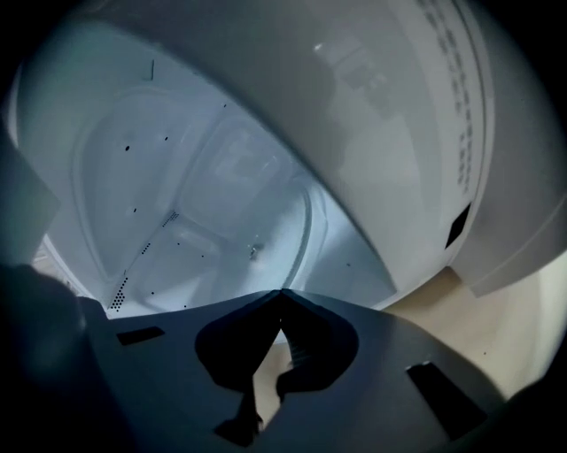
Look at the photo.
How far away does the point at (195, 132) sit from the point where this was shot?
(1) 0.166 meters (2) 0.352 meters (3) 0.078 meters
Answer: 1
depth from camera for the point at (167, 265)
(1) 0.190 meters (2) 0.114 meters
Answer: 1
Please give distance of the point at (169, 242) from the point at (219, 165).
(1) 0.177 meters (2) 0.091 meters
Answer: 1
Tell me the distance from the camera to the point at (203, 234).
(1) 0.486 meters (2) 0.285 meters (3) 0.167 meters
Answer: 2
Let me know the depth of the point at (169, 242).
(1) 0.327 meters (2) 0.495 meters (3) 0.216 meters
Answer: 3
